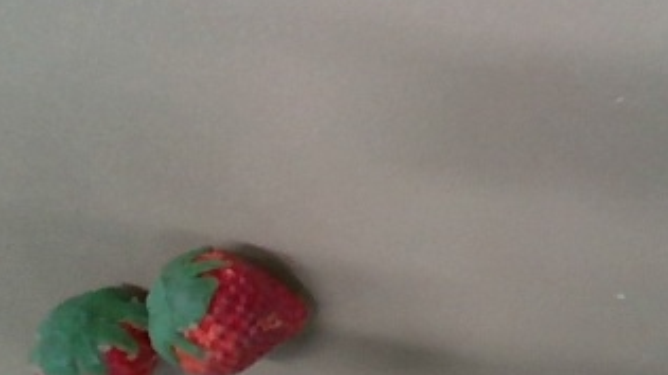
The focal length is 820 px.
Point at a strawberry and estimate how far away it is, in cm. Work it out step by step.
Pixel: (219, 310)
Opposite edges: (158, 281), (275, 346)
Apparent size = √((275 - 158)² + (346 - 281)²) = 134 px
Actual size ≈ 3.3 cm
Distance from the camera = focal length · actual size / apparent size = 820 · 3.3 / 134 = 20.2 cm
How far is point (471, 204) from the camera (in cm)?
20.6
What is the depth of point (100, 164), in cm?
21.4
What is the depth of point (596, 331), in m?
0.211
